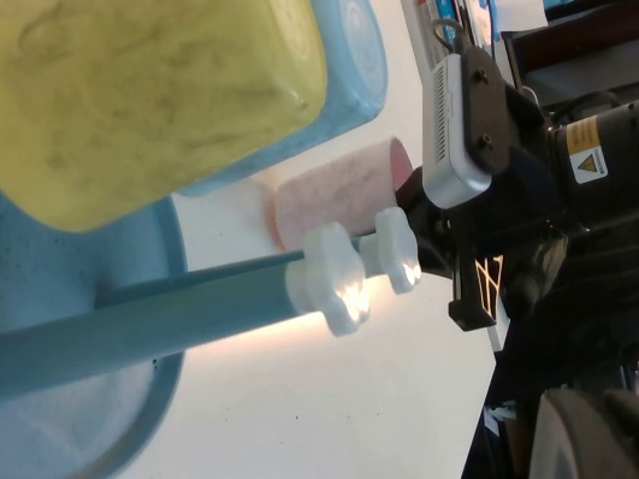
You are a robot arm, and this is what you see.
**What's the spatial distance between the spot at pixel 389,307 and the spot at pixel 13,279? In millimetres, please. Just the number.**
431

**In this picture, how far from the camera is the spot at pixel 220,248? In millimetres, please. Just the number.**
423

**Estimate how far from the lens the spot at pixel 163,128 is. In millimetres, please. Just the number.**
205

